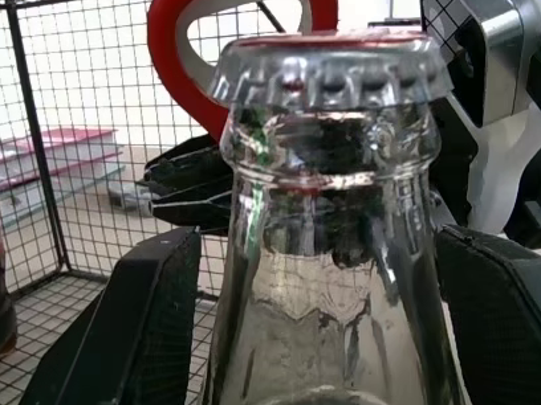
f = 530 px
Is distance camera to point (523, 143) smaller than 200 millimetres?
Yes
Give me the depth of point (28, 307).
The camera is 374 millimetres from point (28, 307).
Estimate the extra distance from the camera to point (464, 187) compared with point (405, 77).
Point (464, 187) is farther by 106 millimetres.
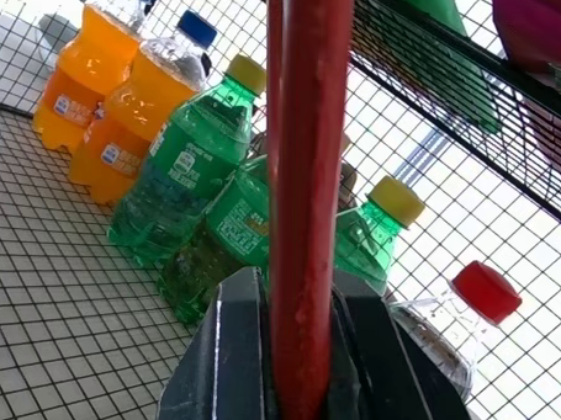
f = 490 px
Is distance camera to the red bottle opener at (307, 190) smaller than 40 millimetres?
No
Give me the depth of point (90, 203).
The camera is 380 millimetres from point (90, 203).
